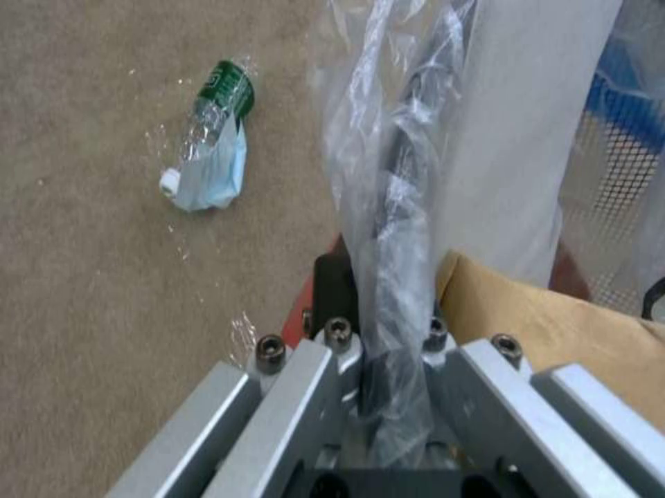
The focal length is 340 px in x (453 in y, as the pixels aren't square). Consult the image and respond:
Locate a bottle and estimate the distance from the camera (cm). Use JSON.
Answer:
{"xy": [208, 144], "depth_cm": 39.3}

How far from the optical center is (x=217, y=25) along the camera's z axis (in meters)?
0.53

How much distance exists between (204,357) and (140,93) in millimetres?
290

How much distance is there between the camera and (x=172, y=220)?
418mm

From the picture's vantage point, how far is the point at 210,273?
1.344 ft

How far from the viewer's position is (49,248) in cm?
37.2

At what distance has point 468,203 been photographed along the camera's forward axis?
12.1 centimetres

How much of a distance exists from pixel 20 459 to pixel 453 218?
41.3 cm

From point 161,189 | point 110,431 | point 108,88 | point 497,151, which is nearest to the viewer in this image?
point 497,151

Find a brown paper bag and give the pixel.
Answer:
(553,325)

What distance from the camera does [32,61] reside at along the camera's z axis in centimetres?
43.9

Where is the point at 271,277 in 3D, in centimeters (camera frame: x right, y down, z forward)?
(-7.5, 2.7, 42.7)

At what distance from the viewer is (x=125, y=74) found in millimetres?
466

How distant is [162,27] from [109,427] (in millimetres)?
420

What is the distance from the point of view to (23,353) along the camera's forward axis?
33.7cm

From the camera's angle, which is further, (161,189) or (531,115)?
(161,189)

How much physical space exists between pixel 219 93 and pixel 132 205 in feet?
0.48

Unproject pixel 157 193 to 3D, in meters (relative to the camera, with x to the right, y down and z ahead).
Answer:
(-0.218, -0.052, 0.424)
